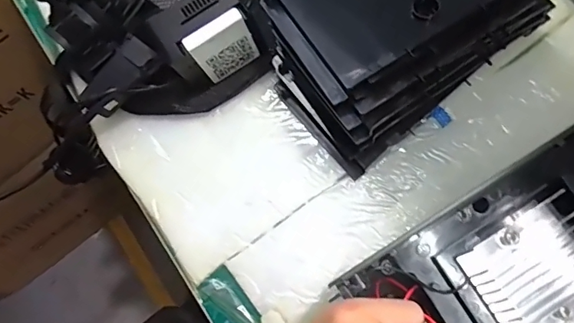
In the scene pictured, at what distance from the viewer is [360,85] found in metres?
0.316

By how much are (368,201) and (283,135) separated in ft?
0.314

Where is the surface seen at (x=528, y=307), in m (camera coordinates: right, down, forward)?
(0.143, 0.086, 0.263)

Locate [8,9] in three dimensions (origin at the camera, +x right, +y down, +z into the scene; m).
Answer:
(-0.328, -0.181, 0.569)

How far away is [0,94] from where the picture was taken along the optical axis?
0.647 meters

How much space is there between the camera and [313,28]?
1.101 ft

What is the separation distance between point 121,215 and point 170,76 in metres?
0.883

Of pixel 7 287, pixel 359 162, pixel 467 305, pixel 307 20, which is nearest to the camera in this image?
pixel 467 305

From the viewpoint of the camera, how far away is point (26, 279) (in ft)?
3.853

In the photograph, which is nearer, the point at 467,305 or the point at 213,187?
the point at 467,305

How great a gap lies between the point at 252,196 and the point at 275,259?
0.190 feet

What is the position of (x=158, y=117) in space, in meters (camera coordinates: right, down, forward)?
(-0.118, -0.041, 0.437)

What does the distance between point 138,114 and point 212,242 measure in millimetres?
140

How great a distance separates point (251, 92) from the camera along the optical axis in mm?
424

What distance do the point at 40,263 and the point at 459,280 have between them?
1.140 m

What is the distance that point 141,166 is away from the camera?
423 mm

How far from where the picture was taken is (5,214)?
89.8 cm

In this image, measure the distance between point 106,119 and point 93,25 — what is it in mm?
85

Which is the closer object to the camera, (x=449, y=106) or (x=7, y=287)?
(x=449, y=106)

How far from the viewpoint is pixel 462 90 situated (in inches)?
15.51

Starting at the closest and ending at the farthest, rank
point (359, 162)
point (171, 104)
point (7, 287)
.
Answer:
point (359, 162), point (171, 104), point (7, 287)

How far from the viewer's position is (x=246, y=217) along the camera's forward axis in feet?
1.332

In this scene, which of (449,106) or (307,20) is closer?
(307,20)
